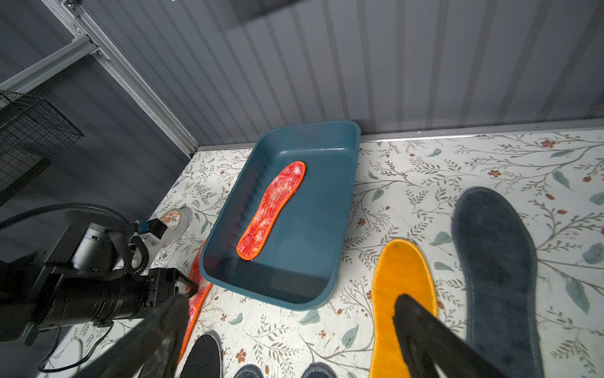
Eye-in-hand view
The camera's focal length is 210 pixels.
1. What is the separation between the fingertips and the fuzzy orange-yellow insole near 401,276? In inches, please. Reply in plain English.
The Euclidean distance from the gripper fingertips to the fuzzy orange-yellow insole near 401,276 is 11 inches.
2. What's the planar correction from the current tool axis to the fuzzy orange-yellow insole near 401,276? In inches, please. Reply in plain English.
To center the fuzzy orange-yellow insole near 401,276 on the tool axis, the gripper moves 6 inches to the right and 6 inches down.
